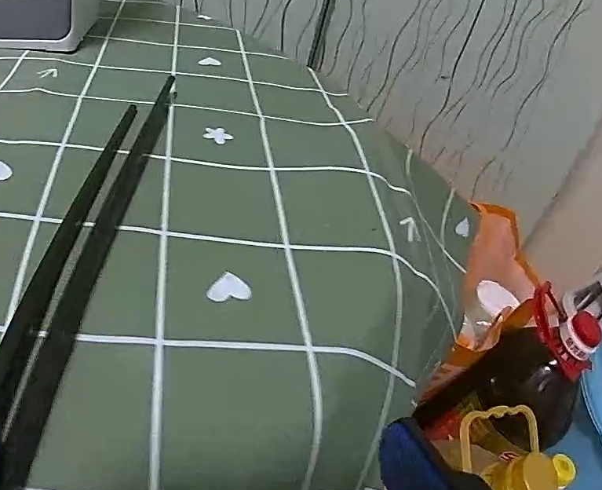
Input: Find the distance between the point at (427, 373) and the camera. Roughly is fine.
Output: About 23 centimeters
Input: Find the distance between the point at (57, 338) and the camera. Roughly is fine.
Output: About 13 centimeters
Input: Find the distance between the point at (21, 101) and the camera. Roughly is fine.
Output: About 21 centimeters
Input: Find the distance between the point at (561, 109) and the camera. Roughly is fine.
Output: About 61 centimeters
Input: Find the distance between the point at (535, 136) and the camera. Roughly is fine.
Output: About 64 centimeters
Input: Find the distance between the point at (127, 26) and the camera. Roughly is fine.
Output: About 33 centimeters
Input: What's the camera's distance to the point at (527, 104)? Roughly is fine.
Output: About 61 centimeters
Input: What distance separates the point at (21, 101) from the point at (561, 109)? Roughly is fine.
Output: About 67 centimeters
